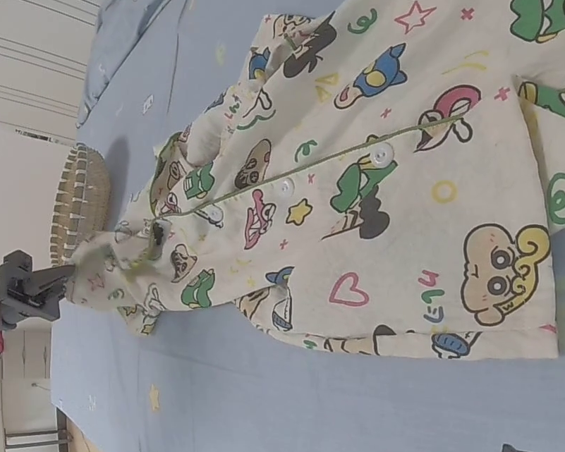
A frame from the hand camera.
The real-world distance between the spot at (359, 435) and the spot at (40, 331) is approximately 3.46 metres.
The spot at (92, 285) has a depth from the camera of 0.43 metres.
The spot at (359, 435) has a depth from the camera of 0.20 metres.
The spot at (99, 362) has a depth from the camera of 0.61 metres.
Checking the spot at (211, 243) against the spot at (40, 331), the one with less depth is the spot at (211, 243).
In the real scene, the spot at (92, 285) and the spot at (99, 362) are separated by 0.27 metres, point to point.
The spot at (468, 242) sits 0.16 metres from the camera.
